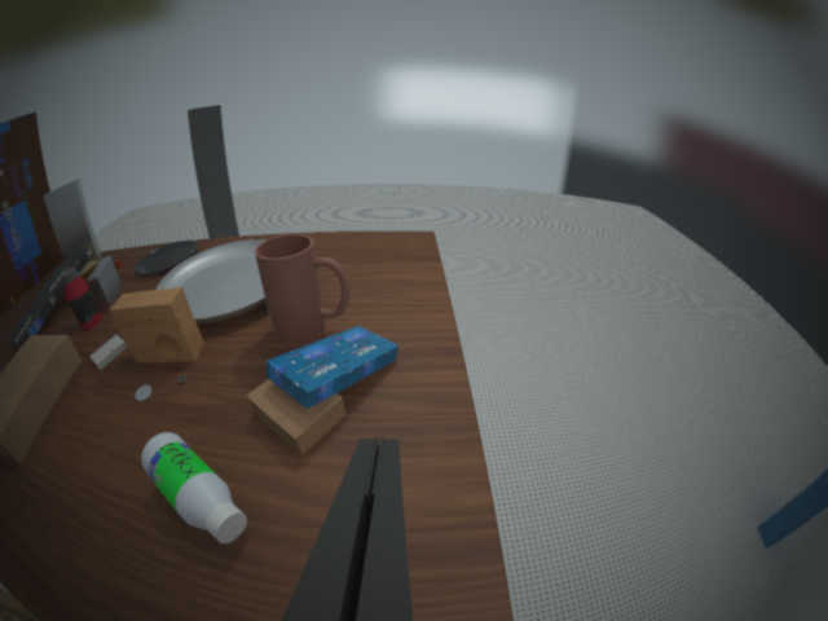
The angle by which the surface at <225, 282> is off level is 0°.
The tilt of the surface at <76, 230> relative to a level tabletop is 90°.
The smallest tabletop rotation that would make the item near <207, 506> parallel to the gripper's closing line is 28°.
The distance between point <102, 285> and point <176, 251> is 214 millimetres.
